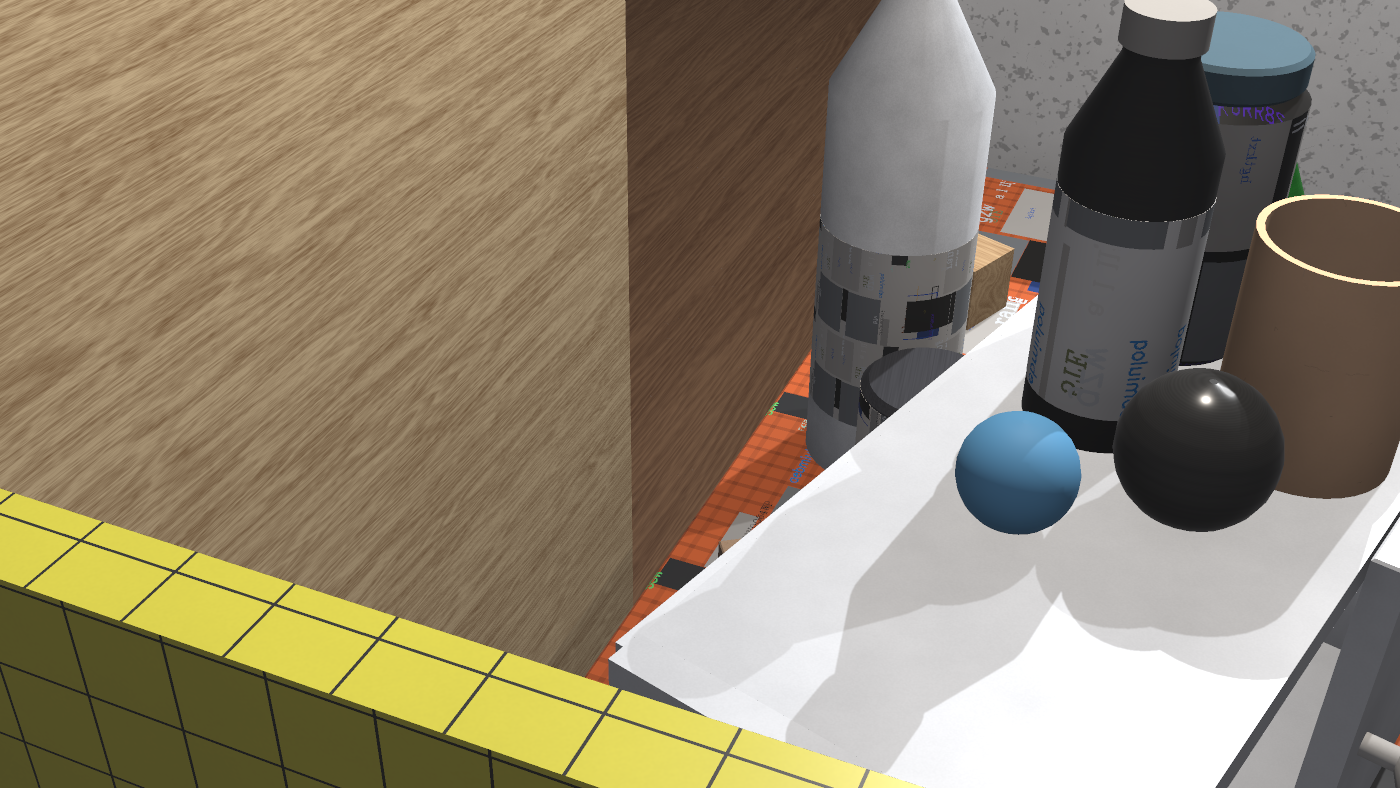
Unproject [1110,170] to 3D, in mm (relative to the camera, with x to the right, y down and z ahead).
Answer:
(139, -76, 521)

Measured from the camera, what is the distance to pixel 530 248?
4.189 ft

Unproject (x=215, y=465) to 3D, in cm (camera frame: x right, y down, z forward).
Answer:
(-29.7, 4.4, 94.4)

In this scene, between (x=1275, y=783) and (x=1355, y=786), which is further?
(x=1275, y=783)

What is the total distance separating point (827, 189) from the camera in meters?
0.835

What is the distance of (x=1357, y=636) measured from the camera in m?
0.549

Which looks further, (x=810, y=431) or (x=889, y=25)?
(x=810, y=431)

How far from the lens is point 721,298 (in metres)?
2.773

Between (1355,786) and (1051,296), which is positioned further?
(1355,786)

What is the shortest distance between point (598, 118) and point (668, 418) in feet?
3.784

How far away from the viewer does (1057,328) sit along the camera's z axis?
0.564 m

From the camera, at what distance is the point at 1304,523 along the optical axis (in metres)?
0.547

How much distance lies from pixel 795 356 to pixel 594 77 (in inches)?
52.86

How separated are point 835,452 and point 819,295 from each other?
97mm

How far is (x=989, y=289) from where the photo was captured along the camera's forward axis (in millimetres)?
1055

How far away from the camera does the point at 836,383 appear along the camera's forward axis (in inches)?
34.76

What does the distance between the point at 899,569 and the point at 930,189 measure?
1.072ft
